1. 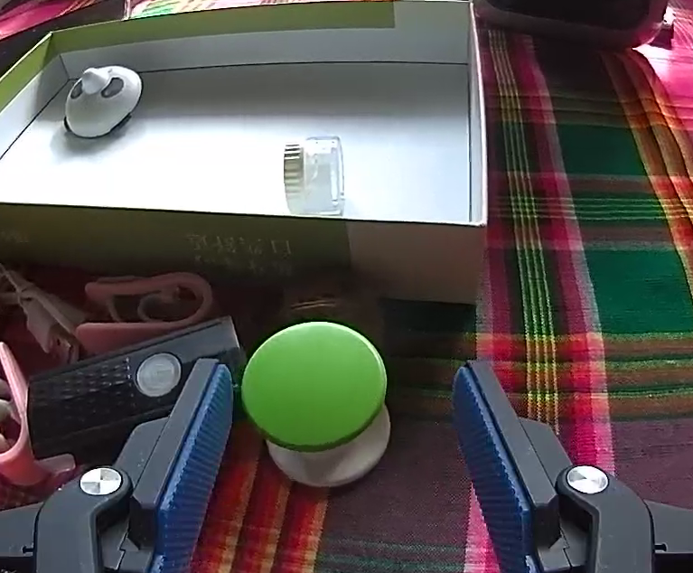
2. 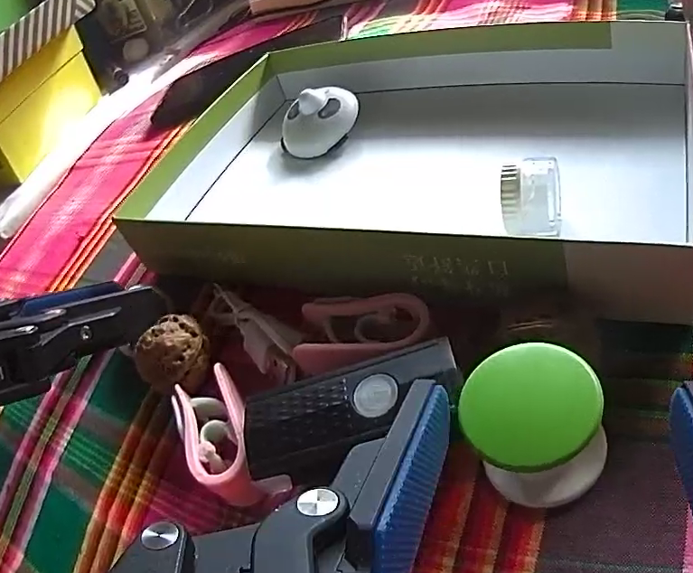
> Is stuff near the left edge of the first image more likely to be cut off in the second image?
no
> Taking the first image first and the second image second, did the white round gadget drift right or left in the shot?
right
